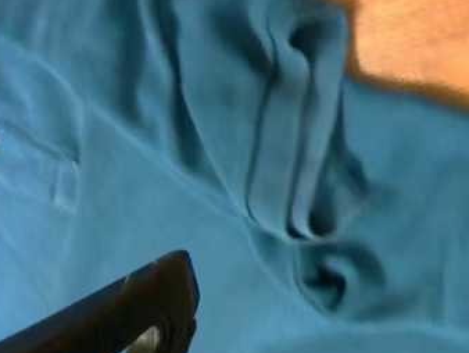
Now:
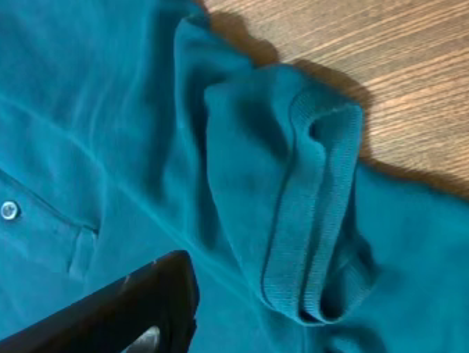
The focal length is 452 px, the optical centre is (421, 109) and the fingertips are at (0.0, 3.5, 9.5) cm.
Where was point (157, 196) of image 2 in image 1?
[132, 116]
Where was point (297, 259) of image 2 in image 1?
[283, 177]
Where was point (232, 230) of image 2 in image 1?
[213, 149]
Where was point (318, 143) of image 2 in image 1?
[300, 54]
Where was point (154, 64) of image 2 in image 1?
out of view
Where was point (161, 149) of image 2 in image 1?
[132, 67]
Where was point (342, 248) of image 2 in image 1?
[330, 164]
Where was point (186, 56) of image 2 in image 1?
out of view
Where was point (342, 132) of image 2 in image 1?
[325, 42]
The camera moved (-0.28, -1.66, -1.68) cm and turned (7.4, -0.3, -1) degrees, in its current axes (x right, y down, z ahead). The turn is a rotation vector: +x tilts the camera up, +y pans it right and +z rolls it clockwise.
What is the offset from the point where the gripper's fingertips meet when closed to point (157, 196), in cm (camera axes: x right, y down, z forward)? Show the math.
Match in image 1: (132, 116)
Lens distortion: small
Corrected for the turn = (132, 116) rotated by (-7.4, 0.3, 1) degrees = (132, 170)
Parallax in y = 170 - 196 = -26 px
Pixels from centre = 170 - 109 = 61 px
Depth = (focal length * move down - pixels from centre * move ahead) / parallax = (452 * (-1.66) - 61 * (-1.68)) / (-26) = (-750.32 - (-102.48)) / (-26) = -647.84 / (-26) = 24.9 cm
Right of the camera ≈ -14.7 cm
Down from the camera ≈ 4.8 cm
From the fingertips = (right, down, depth) - fingertips = (-14.7, 4.8, 24.9) - (0.0, 3.5, 9.5) = (-14.7, 1.3, 15.4) cm
If I closed now, would that point be between the fingertips? no
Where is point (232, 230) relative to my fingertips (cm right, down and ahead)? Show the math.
Match in image 1: (213, 149)
Lens distortion: small
Corrected for the turn = (213, 149) rotated by (-7.4, 0.3, 1) degrees = (211, 205)
Parallax in y = 205 - 230 = -25 px
Pixels from centre = 205 - 109 = 96 px
Depth = (focal length * move down - pixels from centre * move ahead) / parallax = (452 * (-1.66) - 96 * (-1.68)) / (-25) = (-750.32 - (-161.28)) / (-25) = -589.04 / (-25) = 23.6 cm
Right of the camera = (x - centre x) * depth / focal length = (232 - 421) * 23.6 / 452 = -9.9 cm
Down from the camera = (y - centre y) * depth / focal length = (230 - 109) * 23.6 / 452 = 6.3 cm
From the fingertips = (right, down, depth) - fingertips = (-9.9, 6.3, 23.6) - (0.0, 3.5, 9.5) = (-9.9, 2.8, 14.1) cm
If I closed now, would that point be between the fingertips? no
